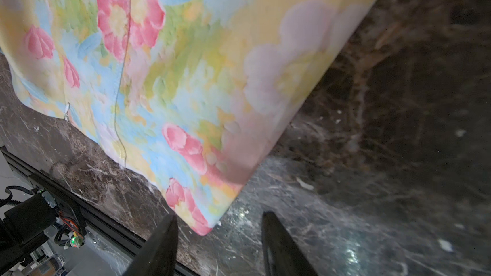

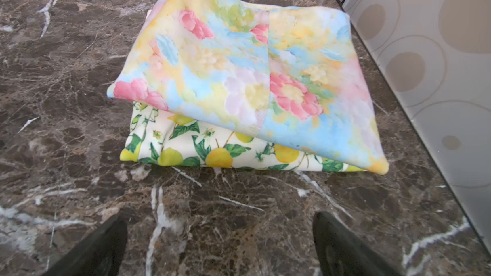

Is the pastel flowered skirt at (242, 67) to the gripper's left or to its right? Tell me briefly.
Confirmed: right.
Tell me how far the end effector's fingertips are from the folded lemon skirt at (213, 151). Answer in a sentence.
I estimate 2.6 inches.
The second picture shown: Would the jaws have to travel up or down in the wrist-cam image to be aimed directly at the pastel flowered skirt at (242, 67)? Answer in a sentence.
Move up in the image.
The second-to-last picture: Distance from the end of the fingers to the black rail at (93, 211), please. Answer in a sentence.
I estimate 11.9 inches.
